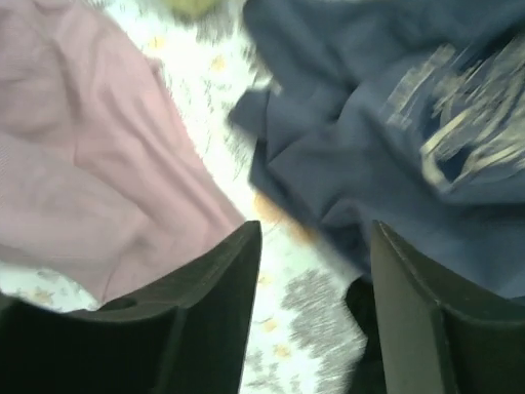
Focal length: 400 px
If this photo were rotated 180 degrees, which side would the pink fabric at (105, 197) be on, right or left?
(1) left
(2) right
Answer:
(2) right
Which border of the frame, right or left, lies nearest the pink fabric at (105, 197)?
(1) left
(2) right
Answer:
(1) left
